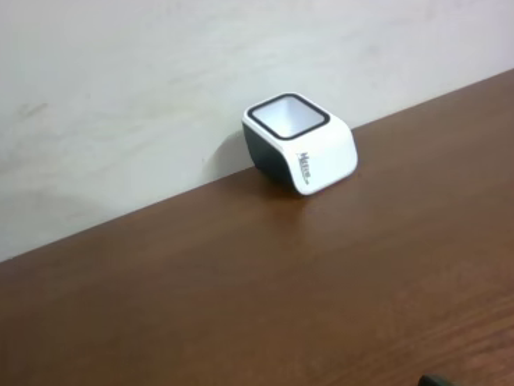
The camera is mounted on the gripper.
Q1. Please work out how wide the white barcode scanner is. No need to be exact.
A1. Roughly 120mm.

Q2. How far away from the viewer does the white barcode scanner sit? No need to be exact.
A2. Roughly 506mm.

